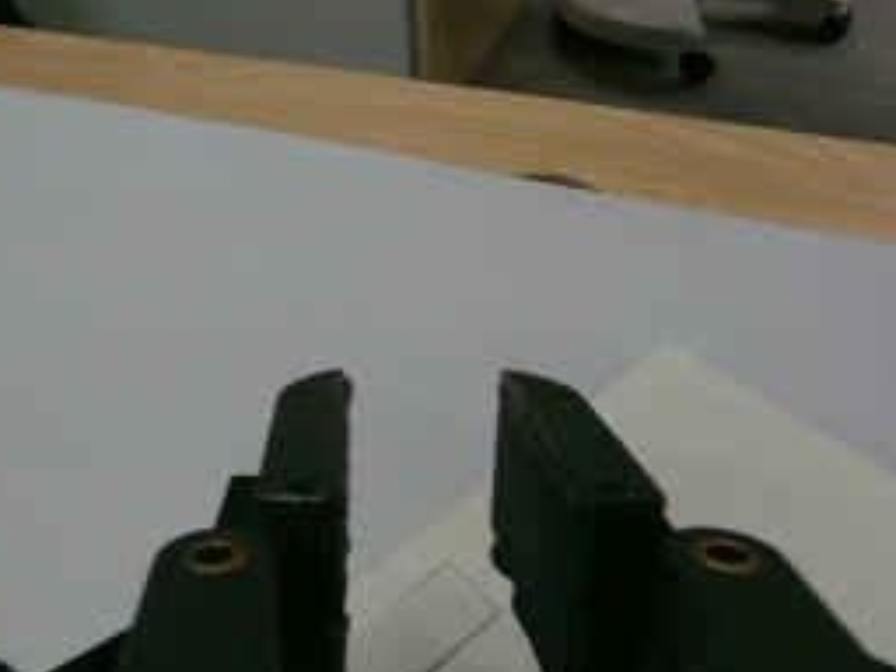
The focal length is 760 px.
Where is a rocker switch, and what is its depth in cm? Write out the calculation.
Position in the image: (414, 635)
Edge pixels: (386, 611), (436, 669)
Span in pixels = √((436 − 386)² + (669 − 611)²) = 77 px
Physical span ≈ 1.3 cm
Distance from the camera = focal length × physical span / span in pixels = 760 × 1.3 / 77 = 12.8 cm
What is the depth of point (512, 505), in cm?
10.3
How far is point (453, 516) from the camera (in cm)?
14.9
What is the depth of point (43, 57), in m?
0.431
